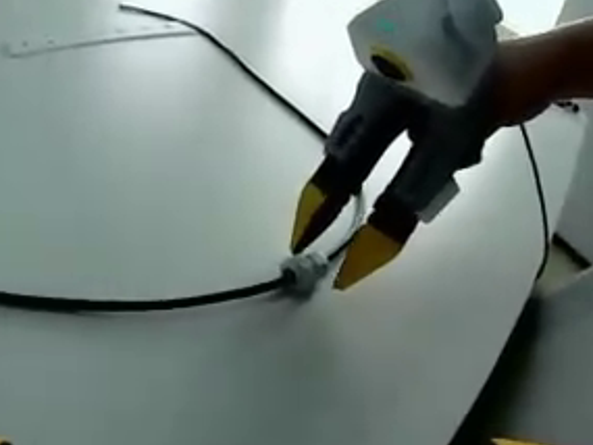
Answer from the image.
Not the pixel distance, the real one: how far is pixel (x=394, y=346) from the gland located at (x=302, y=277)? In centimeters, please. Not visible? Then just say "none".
about 7.4 centimeters
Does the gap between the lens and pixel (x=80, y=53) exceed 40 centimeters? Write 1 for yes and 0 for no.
1
